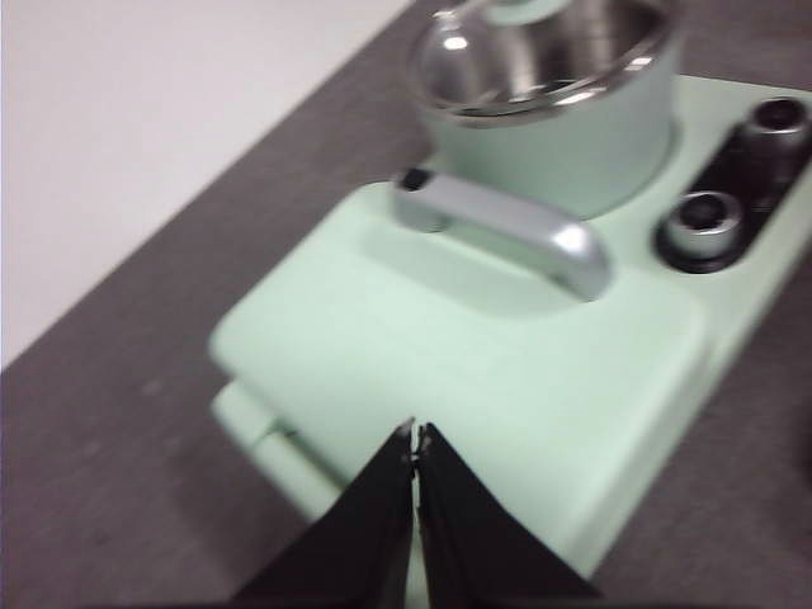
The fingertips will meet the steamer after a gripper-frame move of 2.9 in to the right, 2.2 in up and 8.4 in forward.
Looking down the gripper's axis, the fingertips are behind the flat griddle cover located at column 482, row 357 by 6.2 in.
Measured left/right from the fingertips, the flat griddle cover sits 1.3 in to the right.
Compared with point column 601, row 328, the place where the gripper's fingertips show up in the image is lower.
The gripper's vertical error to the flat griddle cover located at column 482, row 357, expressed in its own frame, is 2.2 in down.
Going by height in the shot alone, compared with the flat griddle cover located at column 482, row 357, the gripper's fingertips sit lower.
